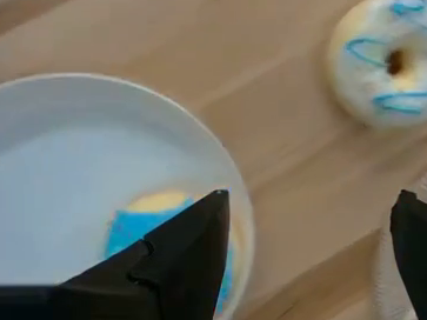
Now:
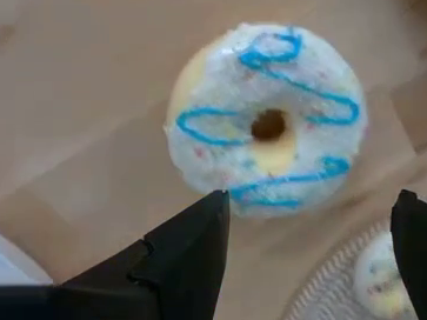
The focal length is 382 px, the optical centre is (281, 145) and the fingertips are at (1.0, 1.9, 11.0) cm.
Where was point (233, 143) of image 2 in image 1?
[379, 64]
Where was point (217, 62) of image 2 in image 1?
[375, 9]
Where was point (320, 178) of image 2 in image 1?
out of view
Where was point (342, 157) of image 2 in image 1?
out of view
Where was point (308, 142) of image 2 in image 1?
out of view
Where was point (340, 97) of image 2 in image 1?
out of view
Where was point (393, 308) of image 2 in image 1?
out of view
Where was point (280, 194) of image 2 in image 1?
[407, 104]
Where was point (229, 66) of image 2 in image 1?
[384, 11]
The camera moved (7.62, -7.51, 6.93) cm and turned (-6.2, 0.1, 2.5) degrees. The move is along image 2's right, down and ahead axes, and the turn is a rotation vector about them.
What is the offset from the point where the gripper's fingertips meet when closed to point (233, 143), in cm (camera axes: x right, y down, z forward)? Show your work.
Same point in image 1: (379, 64)
Lens distortion: small
Without the rotation = (379, 64) rotated by (6.2, -0.1, -2.5) degrees = (377, 15)
Disparity in x = 377 - 233 = 144 px
Pixels from centre = 377 - 281 = 96 px
Depth = (focal length · move right - pixels from centre · move ahead) / disparity = (382 · 7.62 - 96 · 6.93) / 144 = (2910.84 - 665.28) / 144 = 2245.56 / 144 = 15.6 cm
Right of the camera = (x - centre x) · depth / focal length = (233 - 281) · 15.6 / 382 = -2.0 cm
Down from the camera = (y - centre y) · depth / focal length = (143 - 145) · 15.6 / 382 = -0.1 cm
Offset = (right, down, depth) - fingertips = (-2.0, -0.1, 15.6) - (1.0, 1.9, 11.0) = (-3.0, -2.0, 4.6) cm
Is that point where the fingertips would close? no
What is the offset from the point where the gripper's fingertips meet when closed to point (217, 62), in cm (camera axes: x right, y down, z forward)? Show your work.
Same point in image 1: (375, 9)
Lens distortion: small
Without the rotation = (375, 9) rotated by (6.2, -0.1, -2.5) degrees = (371, -44)
Disparity in x = 371 - 217 = 154 px
Pixels from centre = 371 - 281 = 90 px
Depth = (focal length · move right - pixels from centre · move ahead) / disparity = (382 · 7.62 - 90 · 6.93) / 154 = (2910.84 - 623.7) / 154 = 2287.14 / 154 = 14.9 cm
Right of the camera = (x - centre x) · depth / focal length = (217 - 281) · 14.9 / 382 = -2.5 cm
Down from the camera = (y - centre y) · depth / focal length = (62 - 145) · 14.9 / 382 = -3.2 cm
Offset = (right, down, depth) - fingertips = (-2.5, -3.2, 14.9) - (1.0, 1.9, 11.0) = (-3.5, -5.1, 3.9) cm
Is that point where the fingertips would close? no
